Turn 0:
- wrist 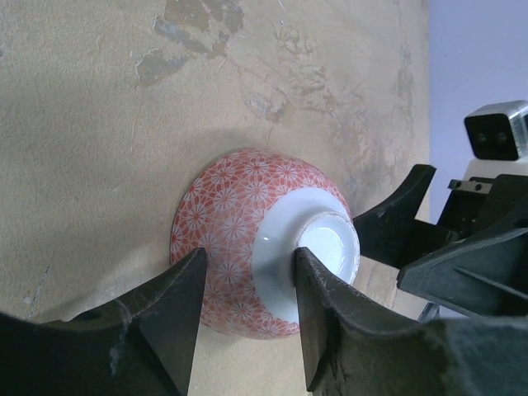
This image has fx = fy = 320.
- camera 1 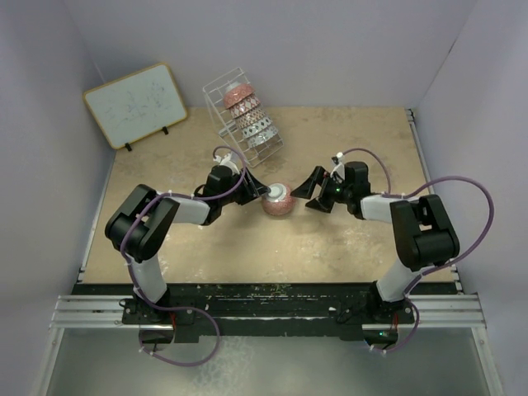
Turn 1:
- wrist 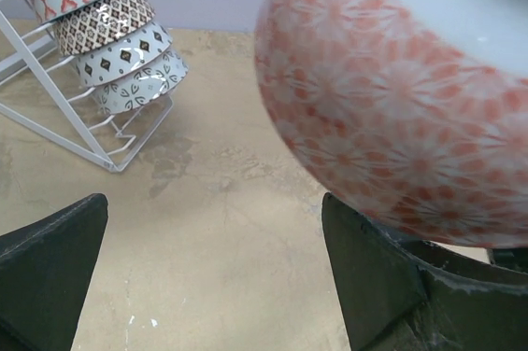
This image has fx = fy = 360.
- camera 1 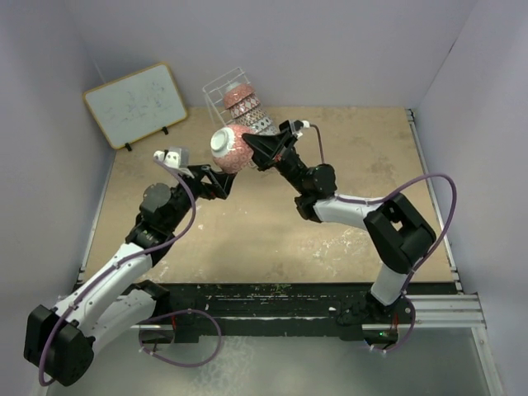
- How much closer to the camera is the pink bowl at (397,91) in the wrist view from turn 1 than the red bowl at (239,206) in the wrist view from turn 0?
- 8.4 cm
